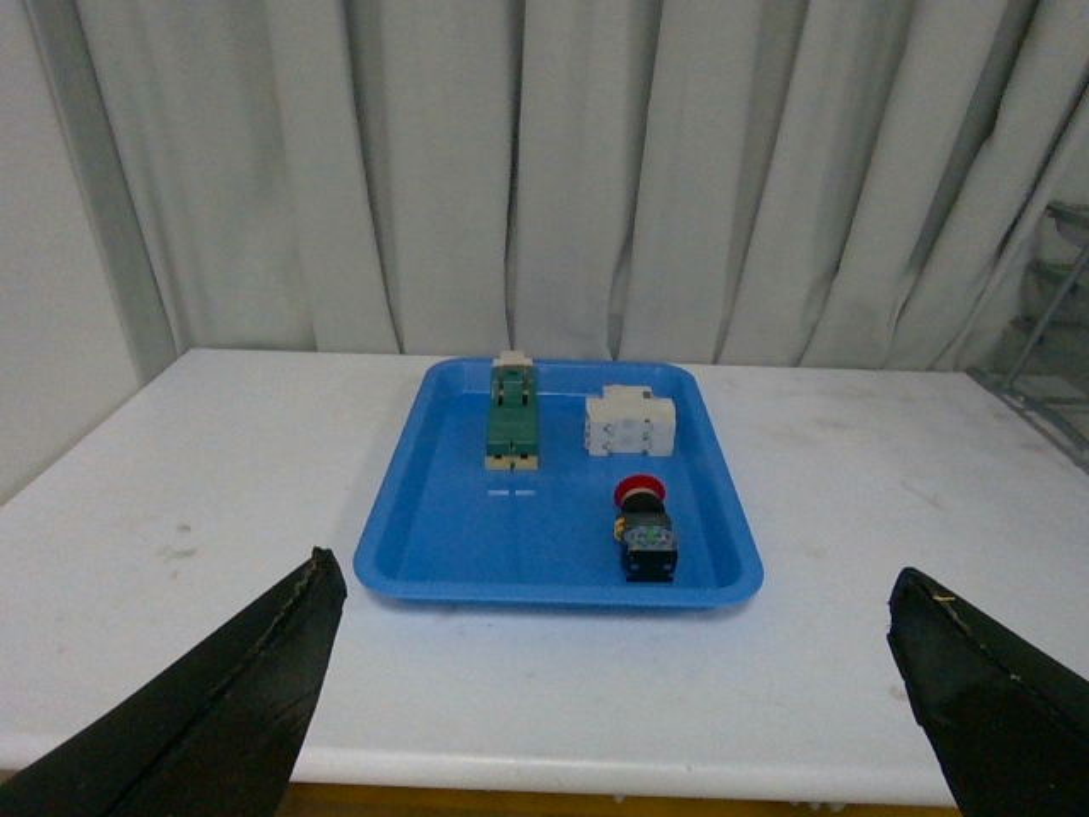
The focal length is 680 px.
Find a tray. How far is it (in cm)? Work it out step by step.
Position in the image: (496, 530)
Endpoints: (385, 478), (734, 486)
Apparent size = sqrt((734 - 385)^2 + (486 - 478)^2) = 349 px
Real size ≈ 26.0 cm
Distance = focal length * real size / apparent size = 680 * 26.0 / 349 = 50.7 cm
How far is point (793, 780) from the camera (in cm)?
35.0
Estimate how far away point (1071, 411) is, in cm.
64.3
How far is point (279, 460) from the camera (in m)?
0.58
